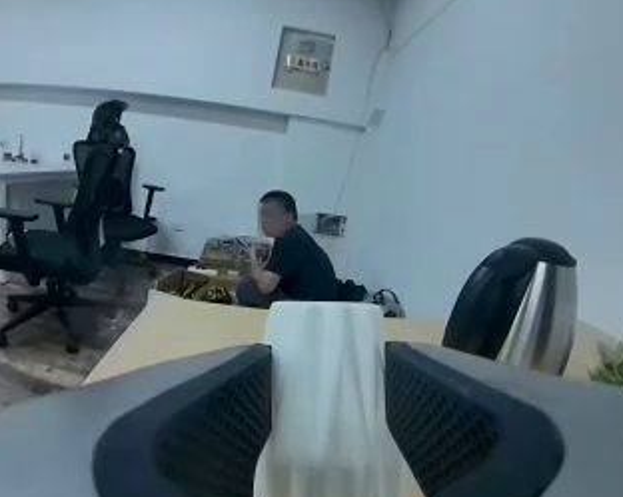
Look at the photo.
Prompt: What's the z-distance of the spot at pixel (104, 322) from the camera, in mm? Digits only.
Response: 1543

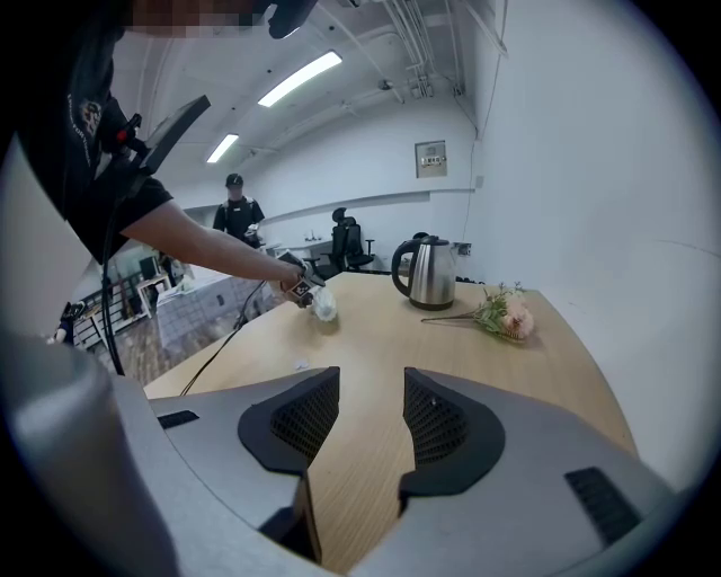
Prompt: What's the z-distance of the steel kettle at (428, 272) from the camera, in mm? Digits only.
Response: 498

